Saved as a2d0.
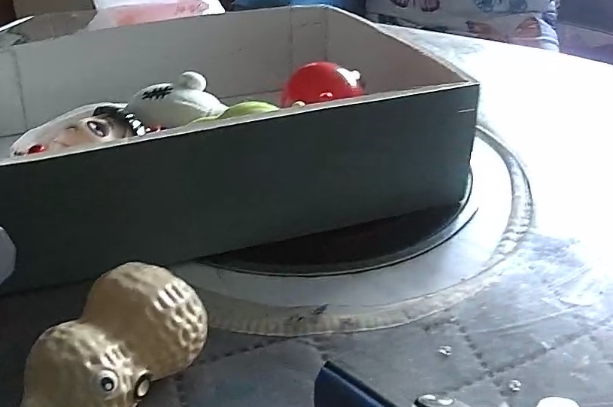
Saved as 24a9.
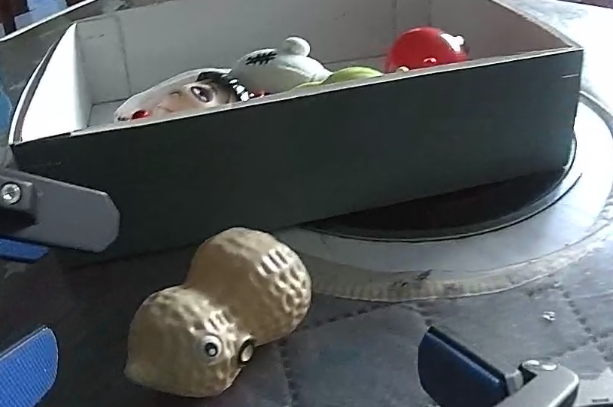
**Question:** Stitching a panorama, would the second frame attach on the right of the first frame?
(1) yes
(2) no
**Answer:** 2

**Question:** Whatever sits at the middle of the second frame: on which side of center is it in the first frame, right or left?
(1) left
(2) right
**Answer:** 1

